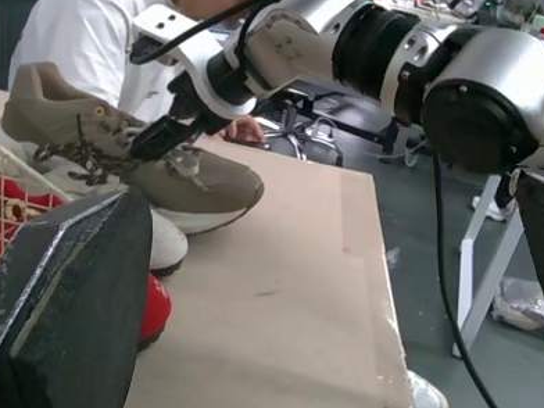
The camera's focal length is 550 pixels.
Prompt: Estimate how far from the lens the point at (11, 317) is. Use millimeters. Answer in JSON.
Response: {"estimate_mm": 60}

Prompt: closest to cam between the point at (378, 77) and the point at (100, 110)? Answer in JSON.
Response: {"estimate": "point at (378, 77)"}

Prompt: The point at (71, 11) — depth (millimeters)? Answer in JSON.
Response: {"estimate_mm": 817}

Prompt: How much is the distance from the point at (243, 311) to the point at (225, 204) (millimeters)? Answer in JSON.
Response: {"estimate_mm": 96}

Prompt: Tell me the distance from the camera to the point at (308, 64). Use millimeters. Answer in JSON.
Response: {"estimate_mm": 360}

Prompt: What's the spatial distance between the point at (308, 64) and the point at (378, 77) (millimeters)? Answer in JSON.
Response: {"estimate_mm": 54}

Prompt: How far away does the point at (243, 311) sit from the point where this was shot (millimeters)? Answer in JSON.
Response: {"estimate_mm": 407}

